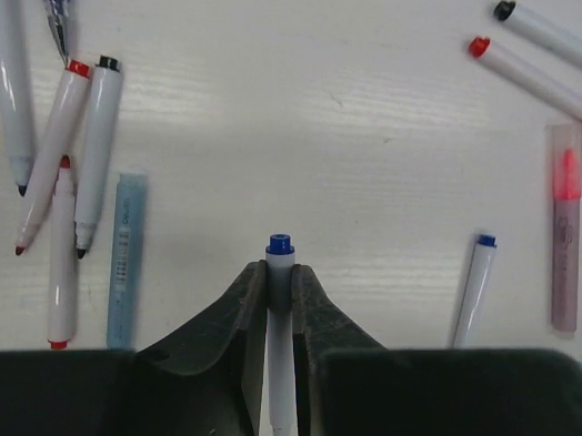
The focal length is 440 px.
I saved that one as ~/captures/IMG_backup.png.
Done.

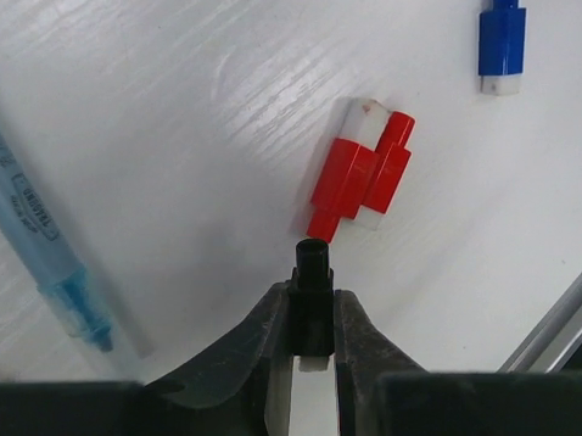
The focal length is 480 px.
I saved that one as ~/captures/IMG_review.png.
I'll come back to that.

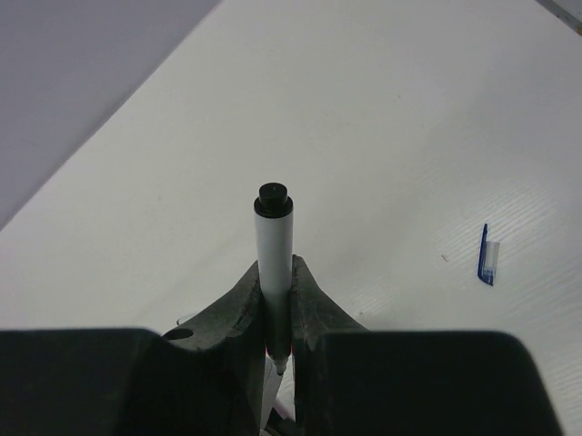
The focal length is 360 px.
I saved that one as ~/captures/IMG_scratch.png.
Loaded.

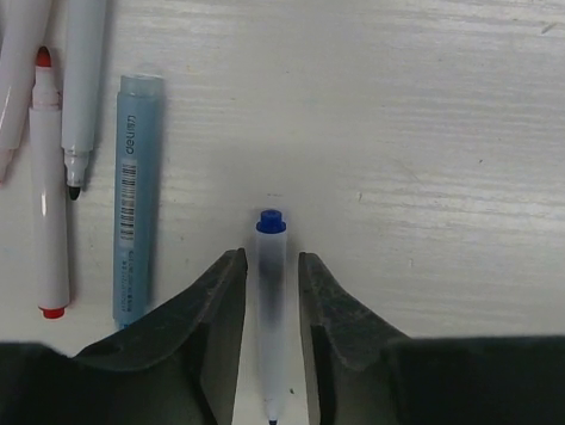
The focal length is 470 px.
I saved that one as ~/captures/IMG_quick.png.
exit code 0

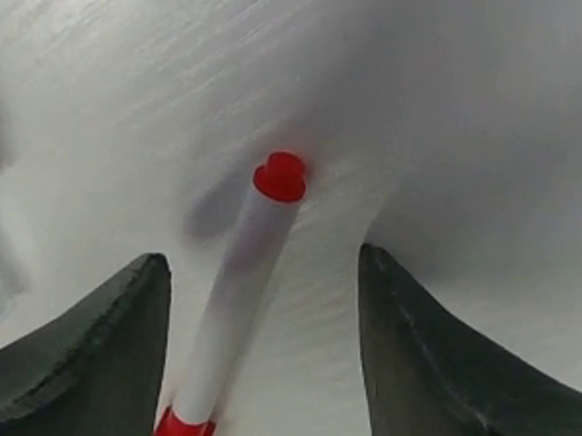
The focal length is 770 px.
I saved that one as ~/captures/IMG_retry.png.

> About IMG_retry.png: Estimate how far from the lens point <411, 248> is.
roughly 14.3 cm
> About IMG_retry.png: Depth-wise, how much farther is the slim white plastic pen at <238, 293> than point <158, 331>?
roughly 4.0 cm
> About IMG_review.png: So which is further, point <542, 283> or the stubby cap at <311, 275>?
point <542, 283>
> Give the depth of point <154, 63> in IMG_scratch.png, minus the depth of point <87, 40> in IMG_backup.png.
34.9 cm
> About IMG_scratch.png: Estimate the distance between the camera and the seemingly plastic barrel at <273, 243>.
roughly 9.6 cm
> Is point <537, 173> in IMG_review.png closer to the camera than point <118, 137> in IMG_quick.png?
no
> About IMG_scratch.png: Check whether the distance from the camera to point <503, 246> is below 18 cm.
no
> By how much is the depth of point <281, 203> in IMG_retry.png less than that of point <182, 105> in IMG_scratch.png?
36.4 cm
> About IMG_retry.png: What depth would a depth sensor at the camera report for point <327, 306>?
roughly 15.6 cm
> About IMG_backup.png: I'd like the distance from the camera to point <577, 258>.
roughly 23.3 cm
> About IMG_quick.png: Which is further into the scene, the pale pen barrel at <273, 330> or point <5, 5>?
the pale pen barrel at <273, 330>
